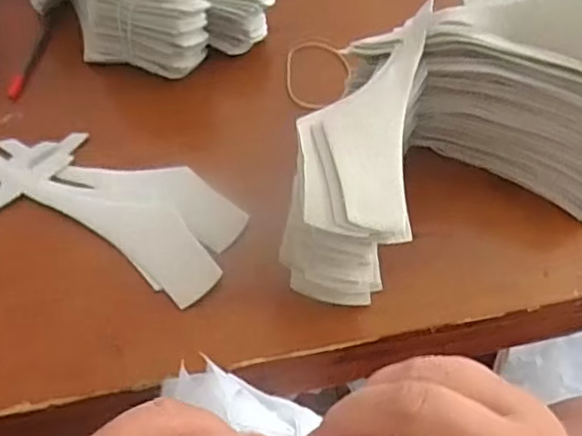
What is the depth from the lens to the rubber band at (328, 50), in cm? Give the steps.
Edge pixels: (316, 40), (316, 109)
Physical span across the view ≈ 6.8 cm
Apparent span = 109 - 40 = 69 px
Focal length ≈ 620 px
Distance from the camera = focal length * physical span / apparent span = 620 * 6.8 / 69 = 61.1 cm
